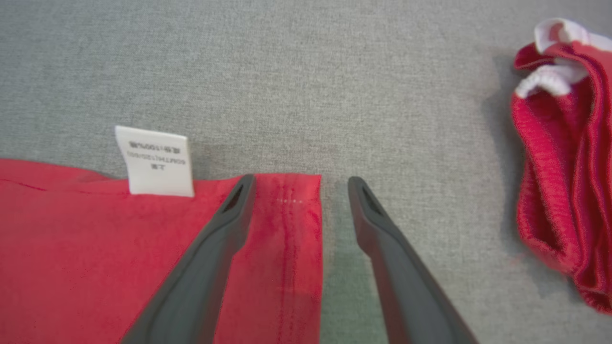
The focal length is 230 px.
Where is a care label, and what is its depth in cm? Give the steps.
Pixel: (156, 162)
Opposite edges: (123, 159), (190, 163)
Span in pixels = √((190 − 123)² + (163 − 159)²) = 67 px
Actual span ≈ 2.5 cm
Depth = focal length × actual span ÷ span in pixels = 230 × 2.5 ÷ 67 = 8.6 cm
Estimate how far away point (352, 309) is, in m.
0.110
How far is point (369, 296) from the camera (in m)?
0.111
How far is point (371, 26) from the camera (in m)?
0.150
